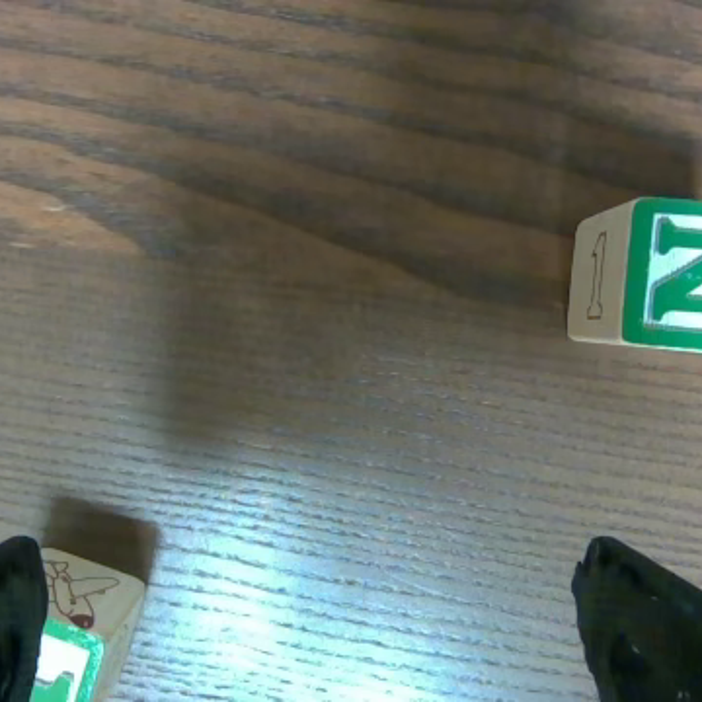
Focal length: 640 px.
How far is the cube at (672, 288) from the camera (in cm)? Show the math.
Physical size ≈ 2.9 cm
Endpoints: (667, 347), (680, 200)
Size in the image = √((680 − 667)² + (347 − 200)²) = 148 px
Depth = focal length × physical size / size in the image = 640 × 2.9 / 148 = 12.5 cm
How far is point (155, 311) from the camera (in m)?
0.16
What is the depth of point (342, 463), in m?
0.16
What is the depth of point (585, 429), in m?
0.16
